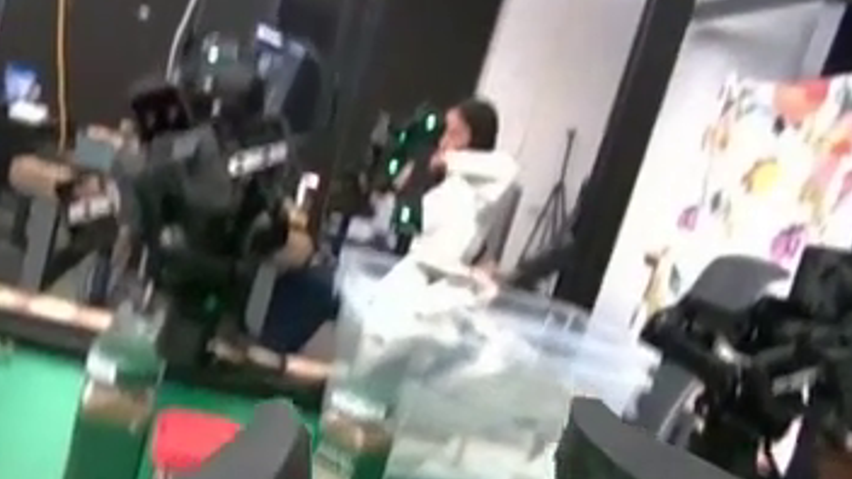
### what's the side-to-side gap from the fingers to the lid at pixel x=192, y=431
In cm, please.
Roughly 10.8cm to the left for the lid at pixel x=192, y=431.

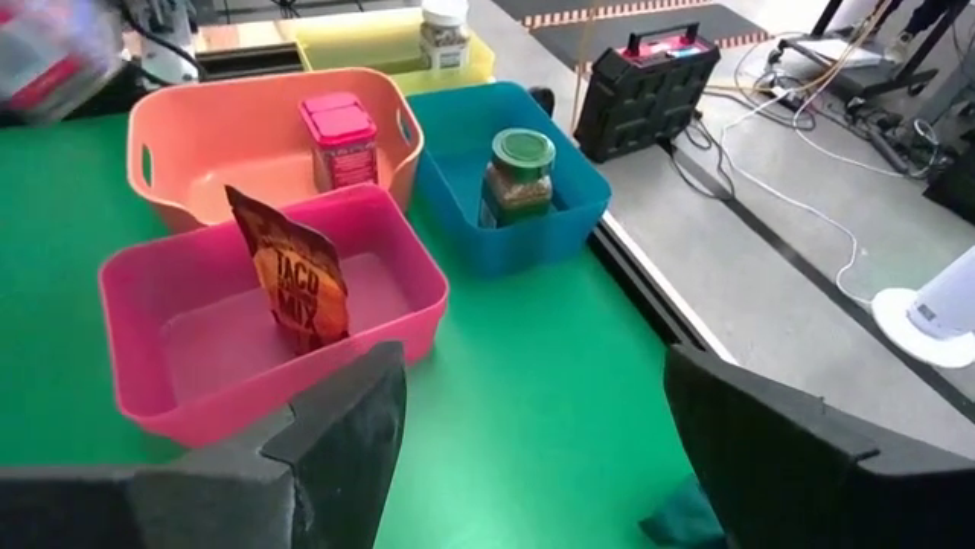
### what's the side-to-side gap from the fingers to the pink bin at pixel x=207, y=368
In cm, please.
Roughly 20.3cm to the left for the pink bin at pixel x=207, y=368.

